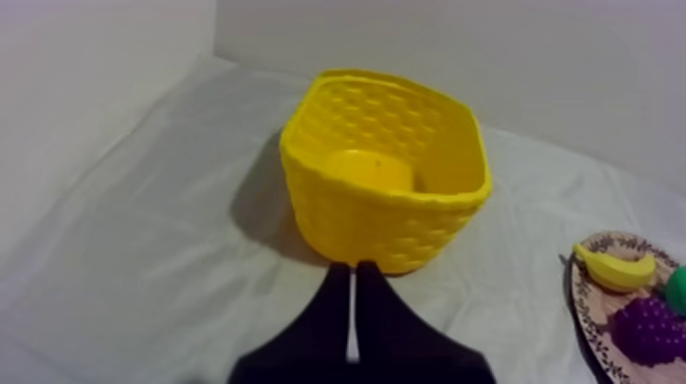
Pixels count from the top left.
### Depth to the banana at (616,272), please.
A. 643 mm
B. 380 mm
B. 380 mm

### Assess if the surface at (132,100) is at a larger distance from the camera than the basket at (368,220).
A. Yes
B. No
A. Yes

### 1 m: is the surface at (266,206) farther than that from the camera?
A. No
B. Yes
A. No

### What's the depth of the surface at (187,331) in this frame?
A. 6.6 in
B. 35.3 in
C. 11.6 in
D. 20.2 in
C. 11.6 in

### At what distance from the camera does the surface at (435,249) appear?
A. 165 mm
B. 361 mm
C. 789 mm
B. 361 mm

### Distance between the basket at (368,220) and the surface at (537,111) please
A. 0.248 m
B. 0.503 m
B. 0.503 m

